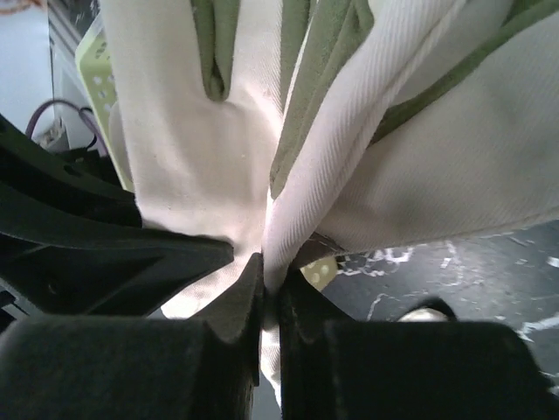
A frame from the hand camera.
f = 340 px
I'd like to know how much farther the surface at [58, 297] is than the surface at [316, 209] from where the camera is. 4.3 cm.
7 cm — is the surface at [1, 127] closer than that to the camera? No.
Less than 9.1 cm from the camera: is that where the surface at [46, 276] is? No.
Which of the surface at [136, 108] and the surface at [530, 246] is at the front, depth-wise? The surface at [136, 108].
